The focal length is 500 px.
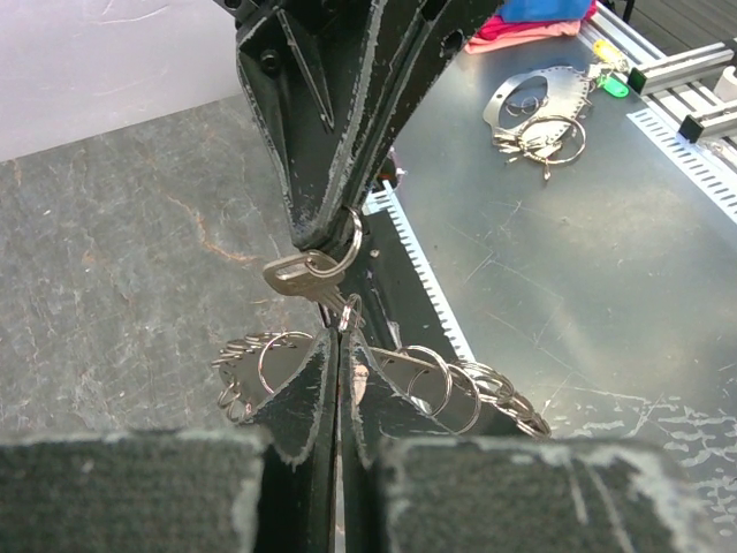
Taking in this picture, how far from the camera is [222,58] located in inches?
30.82

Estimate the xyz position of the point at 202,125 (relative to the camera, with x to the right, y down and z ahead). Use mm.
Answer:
(-259, -235, 759)

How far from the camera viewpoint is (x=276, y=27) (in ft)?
0.553

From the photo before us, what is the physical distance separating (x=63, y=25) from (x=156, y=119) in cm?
16.9

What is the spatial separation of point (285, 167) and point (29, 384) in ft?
1.701

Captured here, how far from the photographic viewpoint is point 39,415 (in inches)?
19.67

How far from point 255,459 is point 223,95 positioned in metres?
0.869

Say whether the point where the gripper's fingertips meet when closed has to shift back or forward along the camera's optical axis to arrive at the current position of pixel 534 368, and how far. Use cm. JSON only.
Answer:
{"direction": "forward", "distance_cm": 33.8}

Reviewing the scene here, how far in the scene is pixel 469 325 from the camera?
52.0cm

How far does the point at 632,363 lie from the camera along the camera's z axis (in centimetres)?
48.2

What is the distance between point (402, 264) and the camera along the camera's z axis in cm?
57.0

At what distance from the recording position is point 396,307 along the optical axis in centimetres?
53.8

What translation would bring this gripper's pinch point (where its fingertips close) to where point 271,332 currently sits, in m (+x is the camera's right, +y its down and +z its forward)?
(-0.097, 0.041, 0.385)

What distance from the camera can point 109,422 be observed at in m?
0.489

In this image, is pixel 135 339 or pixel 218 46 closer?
pixel 135 339

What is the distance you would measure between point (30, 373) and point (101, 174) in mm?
316

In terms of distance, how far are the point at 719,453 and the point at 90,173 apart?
822 mm

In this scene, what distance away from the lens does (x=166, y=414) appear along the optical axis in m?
0.490

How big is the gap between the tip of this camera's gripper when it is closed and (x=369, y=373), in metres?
0.041

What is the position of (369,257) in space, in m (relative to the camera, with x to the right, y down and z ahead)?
(0.000, -0.022, 0.579)

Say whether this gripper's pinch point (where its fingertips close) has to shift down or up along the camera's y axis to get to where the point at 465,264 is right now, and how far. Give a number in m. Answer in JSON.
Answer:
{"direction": "up", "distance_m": 0.033}

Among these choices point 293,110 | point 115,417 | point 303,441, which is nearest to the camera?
point 303,441

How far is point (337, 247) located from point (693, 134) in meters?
0.658

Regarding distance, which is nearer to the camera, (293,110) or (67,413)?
(293,110)

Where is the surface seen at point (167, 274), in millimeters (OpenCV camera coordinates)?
(-244, -2, 592)

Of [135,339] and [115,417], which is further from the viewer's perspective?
[135,339]

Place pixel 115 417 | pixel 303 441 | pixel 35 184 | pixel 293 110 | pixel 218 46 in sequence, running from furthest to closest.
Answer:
pixel 218 46, pixel 35 184, pixel 115 417, pixel 293 110, pixel 303 441
